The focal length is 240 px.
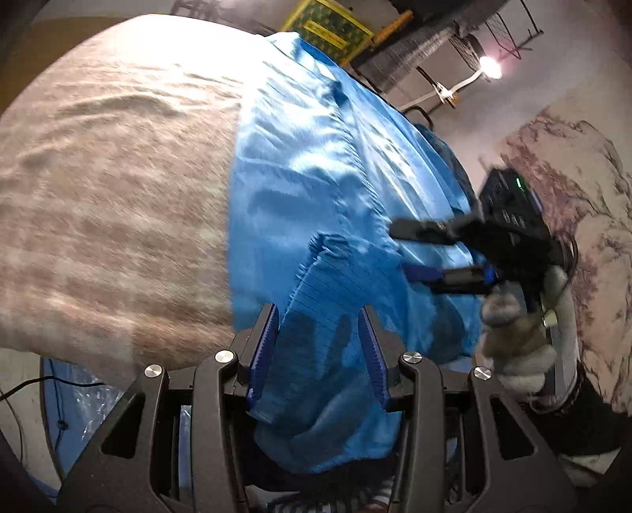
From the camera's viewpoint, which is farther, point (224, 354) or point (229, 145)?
point (229, 145)

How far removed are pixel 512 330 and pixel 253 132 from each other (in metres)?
0.273

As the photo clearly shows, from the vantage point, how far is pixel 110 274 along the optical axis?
0.317ft

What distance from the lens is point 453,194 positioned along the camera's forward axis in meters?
0.476

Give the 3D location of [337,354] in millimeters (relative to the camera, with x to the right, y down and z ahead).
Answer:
(13, 64, 141)

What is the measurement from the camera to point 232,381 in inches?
2.73

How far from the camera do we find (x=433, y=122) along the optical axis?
61.67 inches

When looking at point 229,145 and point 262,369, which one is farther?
point 229,145

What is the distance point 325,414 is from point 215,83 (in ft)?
1.115

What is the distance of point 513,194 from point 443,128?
180.3cm

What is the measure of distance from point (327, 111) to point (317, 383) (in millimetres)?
320

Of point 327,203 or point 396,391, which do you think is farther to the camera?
point 327,203

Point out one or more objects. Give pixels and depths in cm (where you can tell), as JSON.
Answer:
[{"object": "large light-blue pinstriped garment", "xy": [336, 166], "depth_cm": 24.0}, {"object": "bright lamp", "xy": [490, 69]}]

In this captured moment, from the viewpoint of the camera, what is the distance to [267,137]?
211 millimetres

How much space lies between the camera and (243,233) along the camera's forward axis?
5.94 inches

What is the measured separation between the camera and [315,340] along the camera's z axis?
14.0 centimetres

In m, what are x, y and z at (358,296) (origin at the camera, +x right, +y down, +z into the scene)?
(0.027, 0.030, 0.157)

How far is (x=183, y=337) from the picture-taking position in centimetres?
10.5
